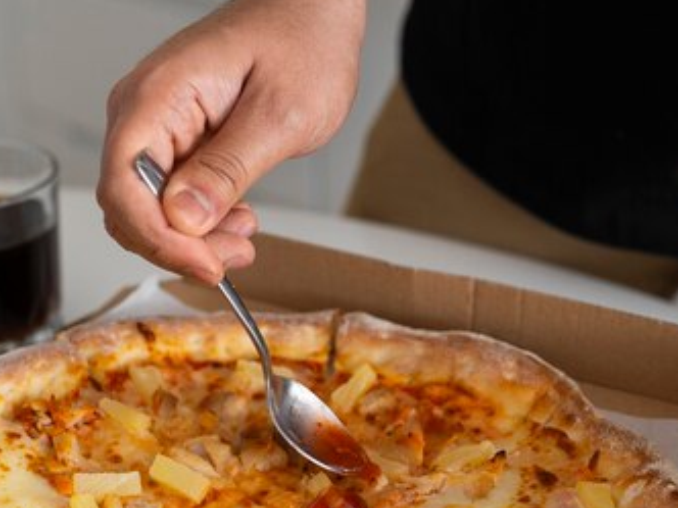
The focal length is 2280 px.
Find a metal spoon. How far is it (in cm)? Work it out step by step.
Location: (278, 388)
Opposite edges: (139, 156), (344, 474)
Span in the image = √((344 - 139)² + (474 - 156)²) = 378 px
Actual span ≈ 13.6 cm
Distance from the camera = focal length · actual span / span in the image = 2280 · 13.6 / 378 = 82.0 cm
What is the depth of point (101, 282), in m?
0.98
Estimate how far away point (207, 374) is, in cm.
85.7
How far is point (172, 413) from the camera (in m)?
0.84
